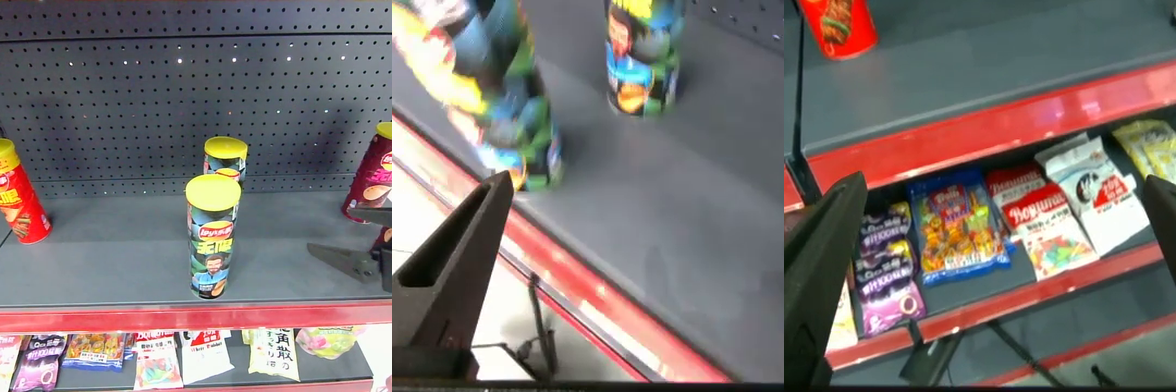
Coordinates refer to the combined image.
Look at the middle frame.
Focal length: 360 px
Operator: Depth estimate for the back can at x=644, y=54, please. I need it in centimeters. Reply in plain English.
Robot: I'd estimate 26.6 cm.
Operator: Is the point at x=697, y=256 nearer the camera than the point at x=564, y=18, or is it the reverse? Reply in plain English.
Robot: Should be the point at x=697, y=256.
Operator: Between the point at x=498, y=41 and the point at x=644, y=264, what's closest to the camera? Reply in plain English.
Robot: That's the point at x=498, y=41.
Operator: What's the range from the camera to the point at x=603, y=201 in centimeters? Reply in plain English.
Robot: That's 29.0 cm.
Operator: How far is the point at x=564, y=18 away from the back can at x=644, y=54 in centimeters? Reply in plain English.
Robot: 17.6 cm
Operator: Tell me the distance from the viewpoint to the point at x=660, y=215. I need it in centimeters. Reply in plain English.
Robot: Around 28.0 cm.
